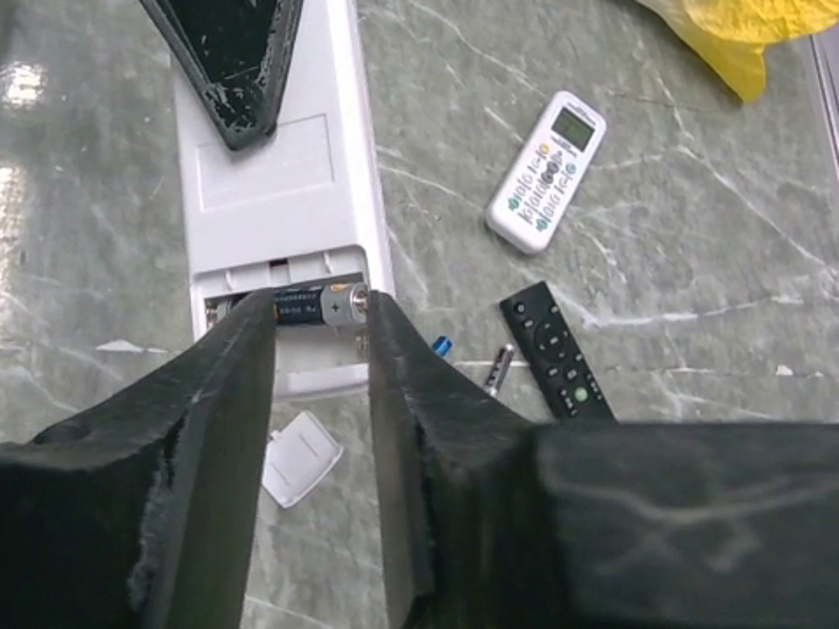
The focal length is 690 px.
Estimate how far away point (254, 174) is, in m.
0.177
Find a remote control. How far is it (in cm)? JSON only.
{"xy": [526, 211], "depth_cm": 48.6}
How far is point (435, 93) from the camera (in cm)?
52.0
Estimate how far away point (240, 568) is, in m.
0.110
